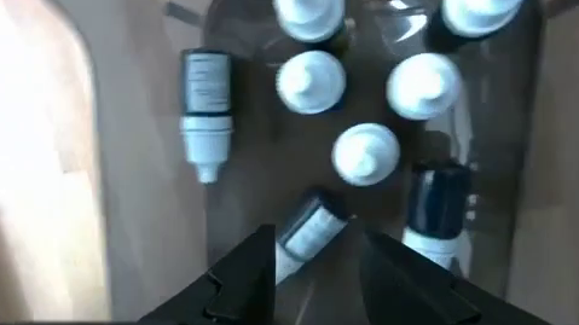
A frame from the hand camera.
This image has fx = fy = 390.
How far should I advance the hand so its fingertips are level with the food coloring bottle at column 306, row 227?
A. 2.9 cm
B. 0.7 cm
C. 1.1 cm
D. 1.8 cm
A. 2.9 cm
